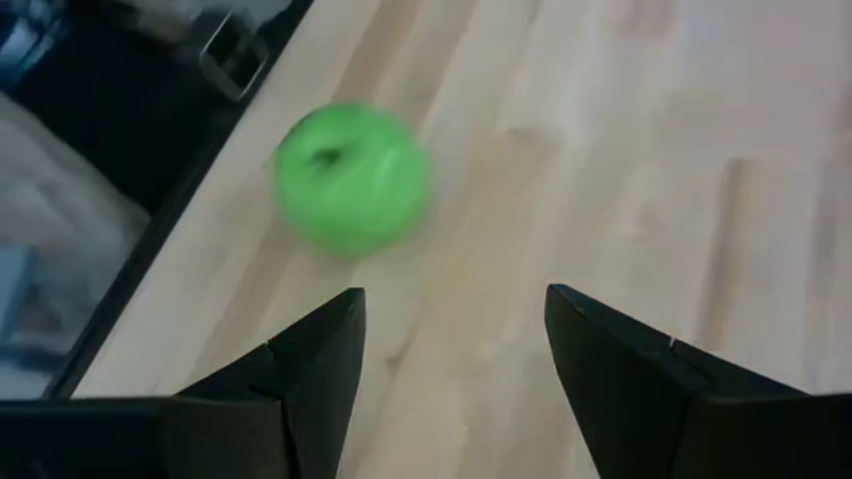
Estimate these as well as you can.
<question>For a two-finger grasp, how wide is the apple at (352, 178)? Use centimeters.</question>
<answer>Roughly 7.4cm</answer>
